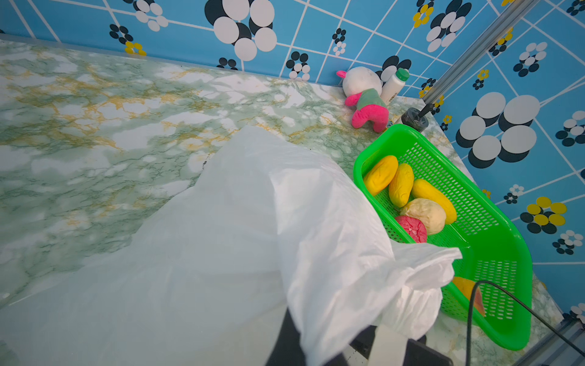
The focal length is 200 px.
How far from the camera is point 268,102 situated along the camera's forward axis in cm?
50.5

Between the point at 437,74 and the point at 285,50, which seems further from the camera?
the point at 437,74

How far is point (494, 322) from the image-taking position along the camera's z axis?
35.0 centimetres

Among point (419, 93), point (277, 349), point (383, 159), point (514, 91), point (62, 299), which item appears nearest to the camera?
point (277, 349)

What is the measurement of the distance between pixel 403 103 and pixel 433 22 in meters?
0.228

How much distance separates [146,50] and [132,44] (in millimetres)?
24

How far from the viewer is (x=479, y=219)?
477mm

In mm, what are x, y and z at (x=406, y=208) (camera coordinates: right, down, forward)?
(219, 79, 443)

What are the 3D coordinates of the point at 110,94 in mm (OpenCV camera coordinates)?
(-357, -126, 373)

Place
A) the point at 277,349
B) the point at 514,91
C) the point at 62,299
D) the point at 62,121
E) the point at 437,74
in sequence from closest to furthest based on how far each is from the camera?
the point at 277,349 < the point at 62,299 < the point at 62,121 < the point at 514,91 < the point at 437,74

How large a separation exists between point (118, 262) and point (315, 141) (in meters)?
0.393

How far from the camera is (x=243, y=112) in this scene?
0.462 m

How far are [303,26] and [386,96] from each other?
0.317 metres

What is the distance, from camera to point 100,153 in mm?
321

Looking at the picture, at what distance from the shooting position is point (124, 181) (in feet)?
1.034

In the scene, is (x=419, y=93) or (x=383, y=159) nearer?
(x=383, y=159)

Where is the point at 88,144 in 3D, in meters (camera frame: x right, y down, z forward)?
(-0.342, -0.036, 0.322)

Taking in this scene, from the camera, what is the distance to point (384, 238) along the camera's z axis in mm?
98

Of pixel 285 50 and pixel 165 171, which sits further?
pixel 285 50

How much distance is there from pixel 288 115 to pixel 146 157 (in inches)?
11.70

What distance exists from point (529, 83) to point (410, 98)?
1.014 feet

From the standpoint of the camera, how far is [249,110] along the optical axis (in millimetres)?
470

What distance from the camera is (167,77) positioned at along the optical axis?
435 millimetres
